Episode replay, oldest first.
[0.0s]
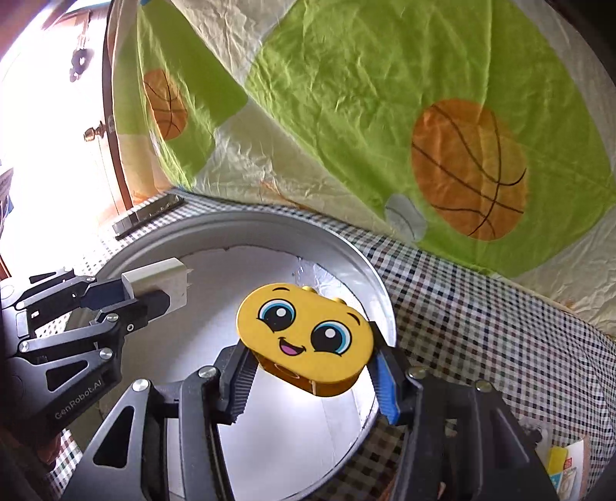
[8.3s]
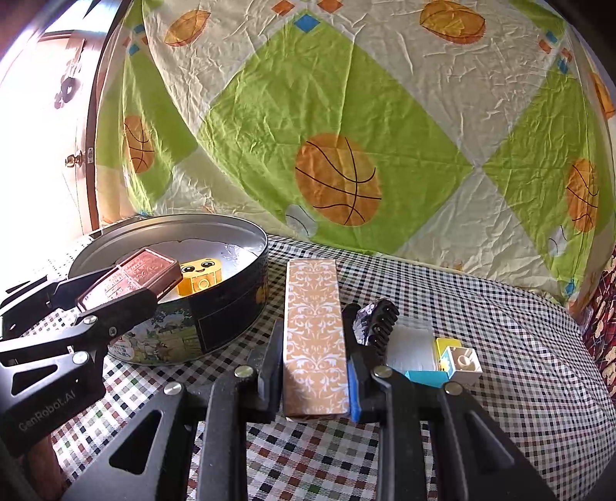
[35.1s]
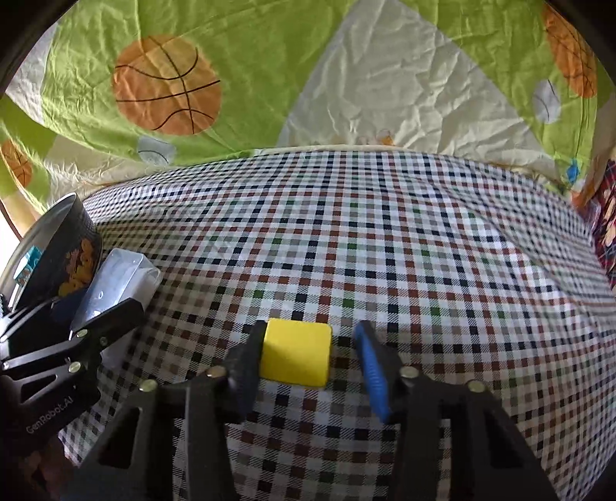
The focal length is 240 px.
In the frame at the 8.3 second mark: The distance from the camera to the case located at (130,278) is 5 inches.
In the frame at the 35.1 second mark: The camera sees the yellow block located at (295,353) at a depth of 4 inches.
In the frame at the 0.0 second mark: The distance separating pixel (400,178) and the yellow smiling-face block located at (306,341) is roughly 9 inches.
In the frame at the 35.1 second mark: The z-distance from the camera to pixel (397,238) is 7 inches.
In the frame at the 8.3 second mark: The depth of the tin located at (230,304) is 8 inches.
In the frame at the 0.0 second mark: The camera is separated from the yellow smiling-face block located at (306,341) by 4 inches.
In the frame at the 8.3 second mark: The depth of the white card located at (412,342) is 8 inches.
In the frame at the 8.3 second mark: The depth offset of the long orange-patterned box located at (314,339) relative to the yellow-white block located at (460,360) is -3 inches.
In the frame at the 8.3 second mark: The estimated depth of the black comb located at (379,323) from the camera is 8 inches.
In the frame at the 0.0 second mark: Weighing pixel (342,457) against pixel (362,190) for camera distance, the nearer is pixel (342,457).
